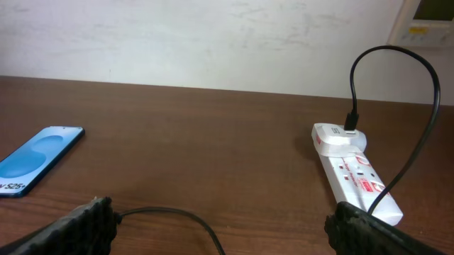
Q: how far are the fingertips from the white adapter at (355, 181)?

11 inches

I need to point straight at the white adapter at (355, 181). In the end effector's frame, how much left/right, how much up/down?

7 inches right / 5 inches down

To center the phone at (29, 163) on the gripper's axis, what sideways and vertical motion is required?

11 inches left / 5 inches down

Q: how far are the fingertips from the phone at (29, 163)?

15 inches

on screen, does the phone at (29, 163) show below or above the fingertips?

above

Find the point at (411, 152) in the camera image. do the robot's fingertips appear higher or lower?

lower

